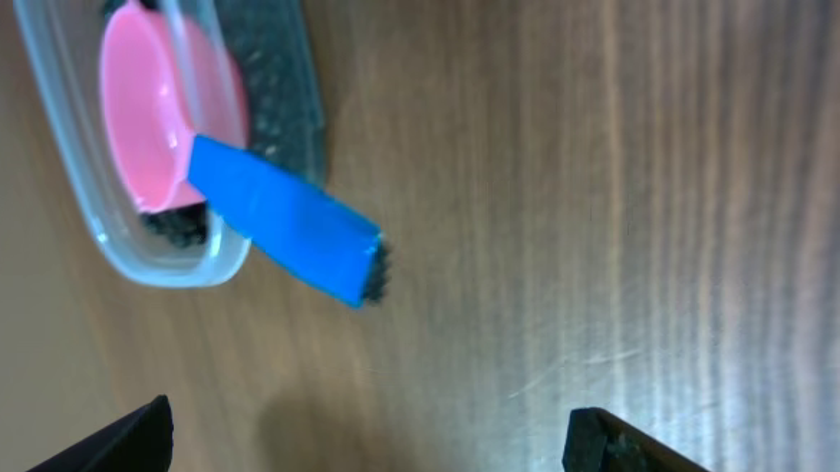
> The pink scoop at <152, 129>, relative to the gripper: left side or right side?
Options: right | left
left
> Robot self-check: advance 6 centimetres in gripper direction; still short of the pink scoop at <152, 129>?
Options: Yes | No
Yes
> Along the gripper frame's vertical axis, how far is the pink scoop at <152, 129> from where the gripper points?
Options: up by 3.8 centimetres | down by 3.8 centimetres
up by 3.8 centimetres
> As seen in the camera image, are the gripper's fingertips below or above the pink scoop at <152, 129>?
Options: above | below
below
